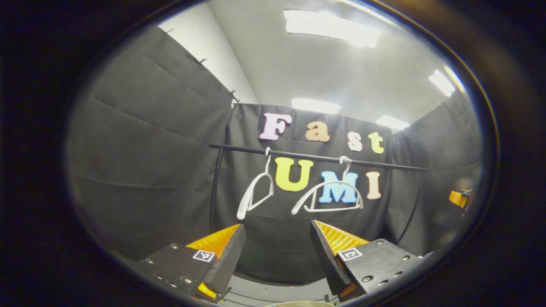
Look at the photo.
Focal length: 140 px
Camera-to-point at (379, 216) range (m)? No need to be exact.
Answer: Around 1.0 m
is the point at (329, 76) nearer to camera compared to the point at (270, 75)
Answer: Yes
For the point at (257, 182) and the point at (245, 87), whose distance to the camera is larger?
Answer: The point at (245, 87)
